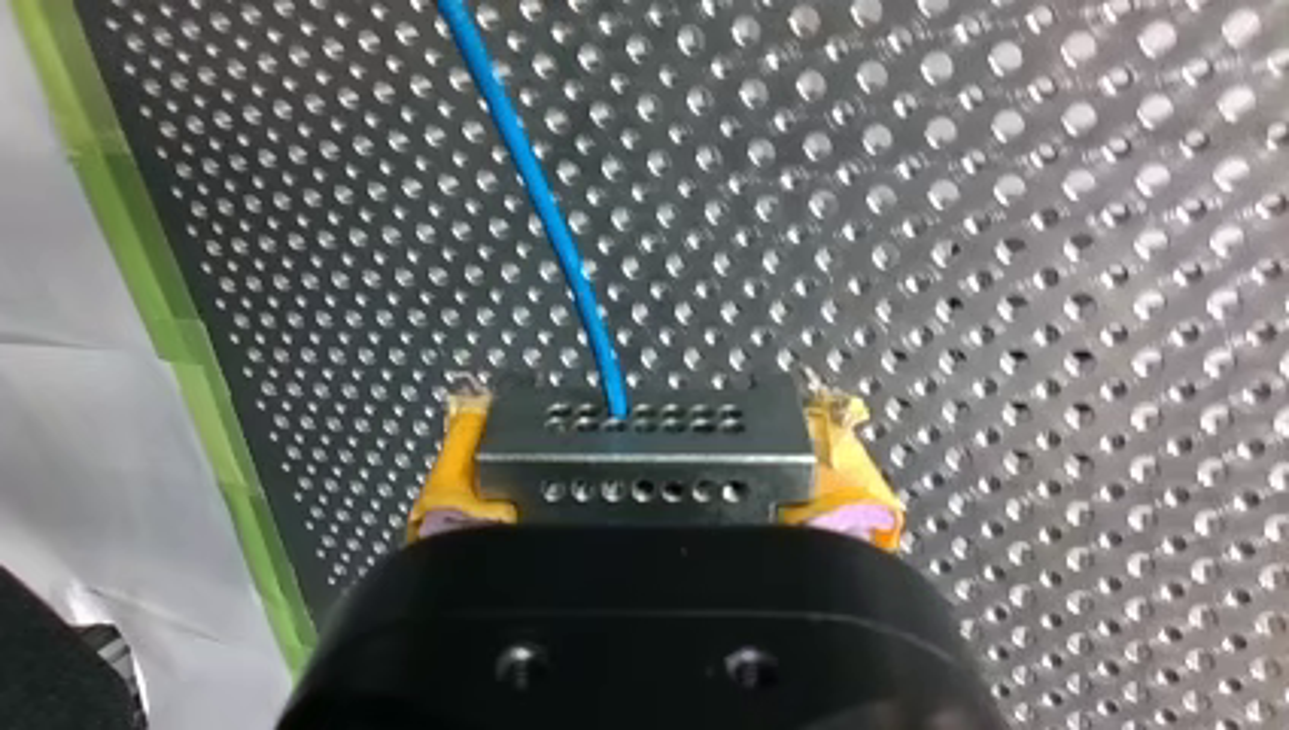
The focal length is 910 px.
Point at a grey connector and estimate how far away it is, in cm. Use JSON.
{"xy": [639, 463], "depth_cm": 11.2}
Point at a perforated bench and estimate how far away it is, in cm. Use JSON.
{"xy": [989, 229], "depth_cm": 29.8}
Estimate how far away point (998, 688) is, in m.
0.376
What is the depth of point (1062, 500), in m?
0.328
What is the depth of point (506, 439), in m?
0.117
